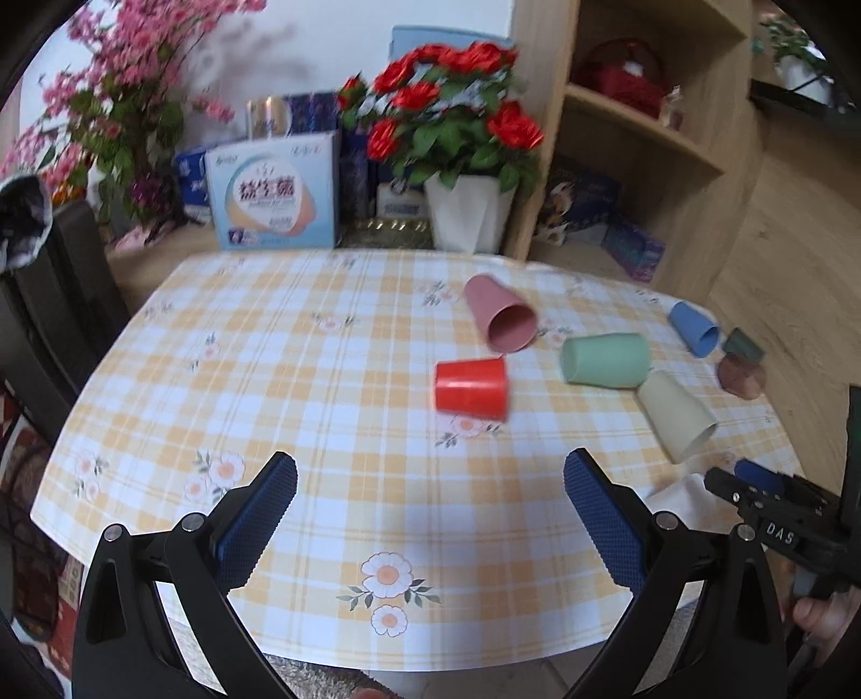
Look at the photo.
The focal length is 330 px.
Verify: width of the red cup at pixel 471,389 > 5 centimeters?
yes

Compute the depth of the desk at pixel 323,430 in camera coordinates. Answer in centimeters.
30.5 centimeters.

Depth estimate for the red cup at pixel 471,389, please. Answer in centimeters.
That's 30.0 centimeters.

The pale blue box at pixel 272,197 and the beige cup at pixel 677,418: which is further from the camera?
the pale blue box

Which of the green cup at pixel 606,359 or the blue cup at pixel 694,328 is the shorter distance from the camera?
The green cup, it seems.

